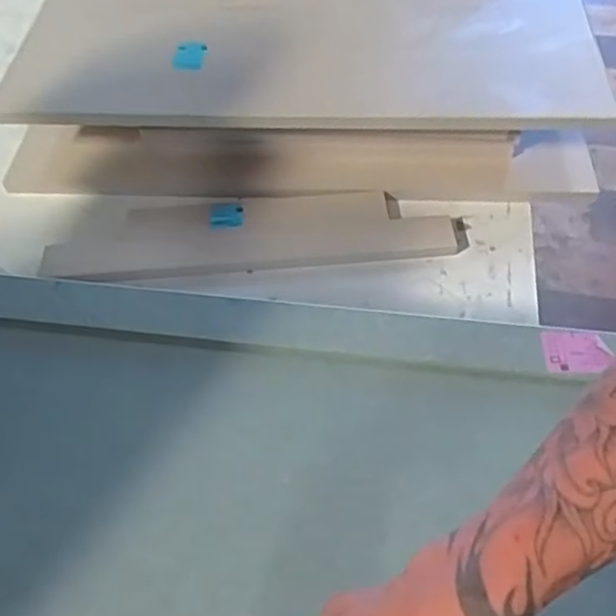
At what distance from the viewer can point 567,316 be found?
5.484ft

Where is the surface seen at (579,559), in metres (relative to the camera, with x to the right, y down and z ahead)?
(0.118, 0.110, 0.287)

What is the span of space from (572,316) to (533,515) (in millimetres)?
1499

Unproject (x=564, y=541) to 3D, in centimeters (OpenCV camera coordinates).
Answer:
(11.2, 10.2, 28.7)

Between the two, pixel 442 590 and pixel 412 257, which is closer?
pixel 442 590

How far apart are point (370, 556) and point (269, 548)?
7.5cm

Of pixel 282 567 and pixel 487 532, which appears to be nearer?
pixel 487 532

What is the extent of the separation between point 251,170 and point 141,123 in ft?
0.470

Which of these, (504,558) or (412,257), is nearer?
(504,558)

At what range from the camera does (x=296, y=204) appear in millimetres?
816

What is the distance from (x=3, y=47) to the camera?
100.8cm

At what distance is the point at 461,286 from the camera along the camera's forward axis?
0.757m

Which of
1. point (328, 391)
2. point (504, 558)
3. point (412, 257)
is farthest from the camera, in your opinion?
point (412, 257)

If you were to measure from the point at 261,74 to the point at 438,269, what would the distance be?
365 mm

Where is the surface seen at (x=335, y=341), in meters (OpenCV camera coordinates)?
(0.024, 0.029, 0.579)

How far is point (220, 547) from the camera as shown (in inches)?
19.07

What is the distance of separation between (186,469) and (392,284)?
34.9 cm

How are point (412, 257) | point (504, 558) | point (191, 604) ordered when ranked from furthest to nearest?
1. point (412, 257)
2. point (191, 604)
3. point (504, 558)

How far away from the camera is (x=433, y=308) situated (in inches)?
29.07

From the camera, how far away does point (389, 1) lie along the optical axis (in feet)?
3.135

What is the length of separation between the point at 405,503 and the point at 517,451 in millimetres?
98

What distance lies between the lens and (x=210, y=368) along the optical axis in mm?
566

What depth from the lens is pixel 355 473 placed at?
520mm
